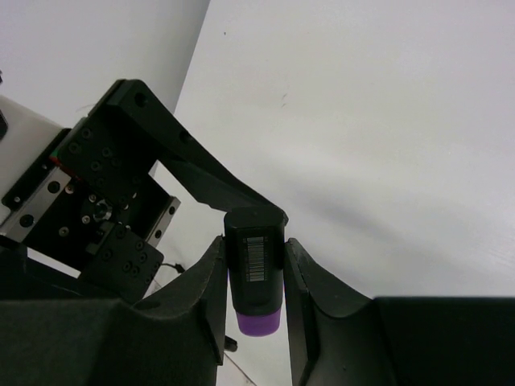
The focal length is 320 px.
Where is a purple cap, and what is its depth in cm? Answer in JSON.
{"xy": [253, 326], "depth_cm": 15.4}
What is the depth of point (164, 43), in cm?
83.8
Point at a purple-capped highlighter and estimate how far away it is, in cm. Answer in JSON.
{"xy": [254, 228], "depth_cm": 12.2}
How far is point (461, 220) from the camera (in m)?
0.372
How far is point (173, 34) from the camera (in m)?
0.847
